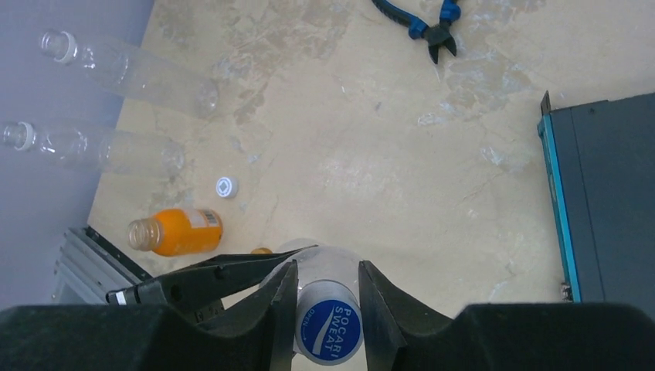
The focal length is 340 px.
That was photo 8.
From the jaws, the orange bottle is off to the left as seen in the photo.
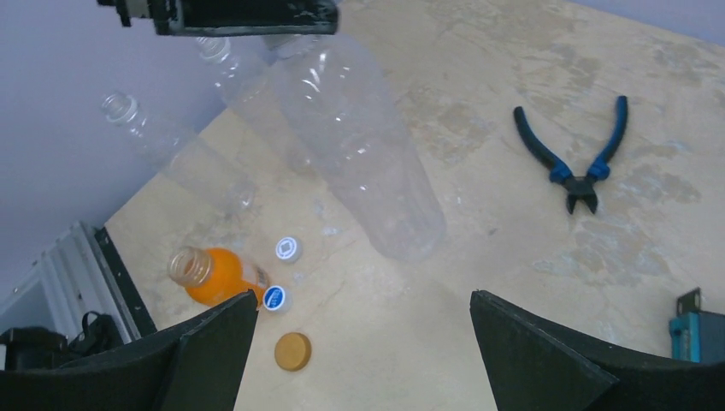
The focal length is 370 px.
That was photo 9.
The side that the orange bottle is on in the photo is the left.
